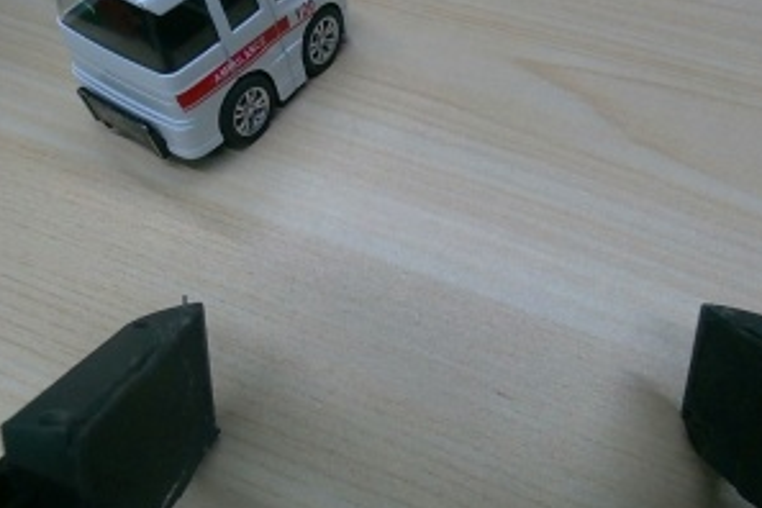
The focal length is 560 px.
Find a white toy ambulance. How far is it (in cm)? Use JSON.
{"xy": [196, 55], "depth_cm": 11.0}
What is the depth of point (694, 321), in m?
0.11
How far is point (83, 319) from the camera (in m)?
0.11
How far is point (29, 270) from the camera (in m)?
0.12
